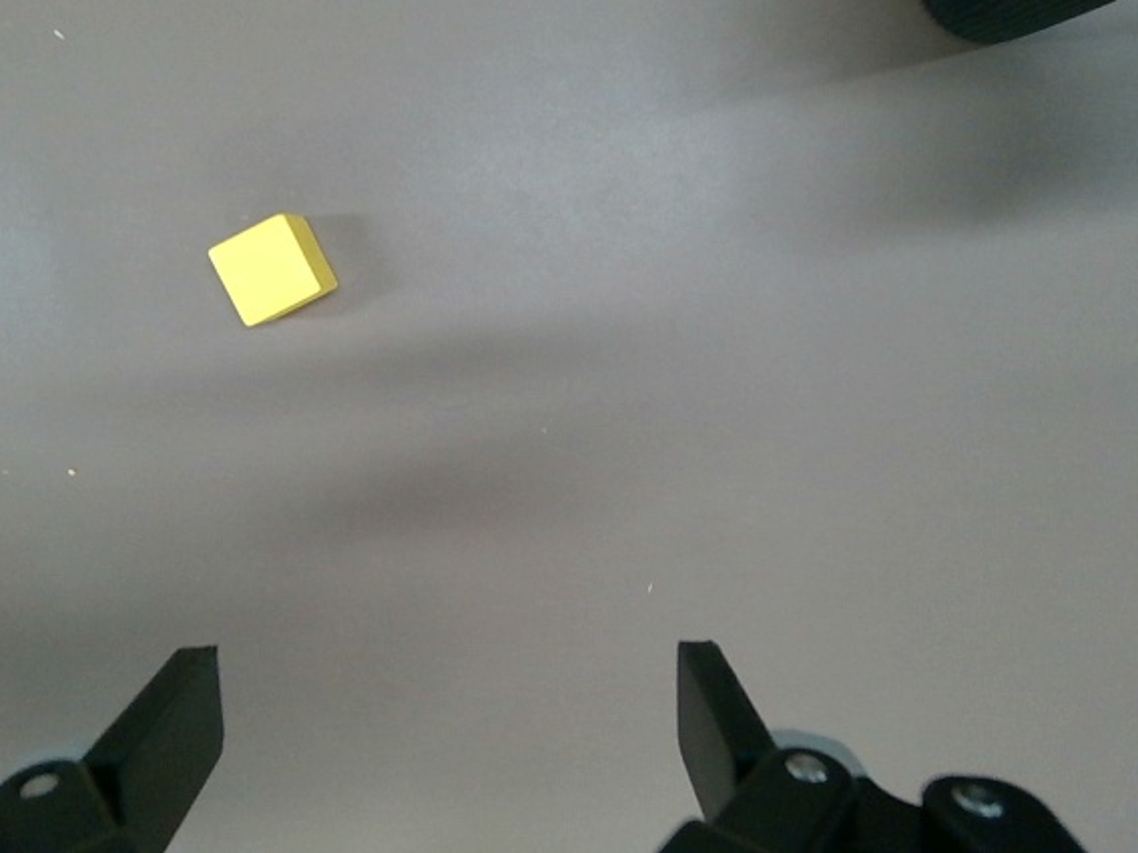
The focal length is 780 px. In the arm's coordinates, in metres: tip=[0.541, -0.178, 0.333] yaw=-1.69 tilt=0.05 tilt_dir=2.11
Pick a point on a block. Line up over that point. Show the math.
Block: at (269, 265)
Going straight down, the gripper lands at: (500, 390)
Error right in the image: about -0.127 m
Error up in the image: about 0.080 m
Image right, in the arm's axes = (cos(yaw), sin(yaw)) = (cos(-1.69), sin(-1.69)) = (-0.119, -0.993)
Image up, in the arm's axes = (-sin(yaw), cos(yaw)) = (0.993, -0.119)
Move = error right * image right + error up * image up = -0.127 * (-0.119, -0.993) + 0.080 * (0.993, -0.119) = (0.095, 0.117) m
Target = tip + move = (0.541, -0.178) + (0.095, 0.117) = (0.636, -0.061) m
Distance to move = sqrt(0.095^2 + 0.117^2) = 0.151 m
Lined up before the move (within 0.02 m)? 0.151 >= 0.02, so no
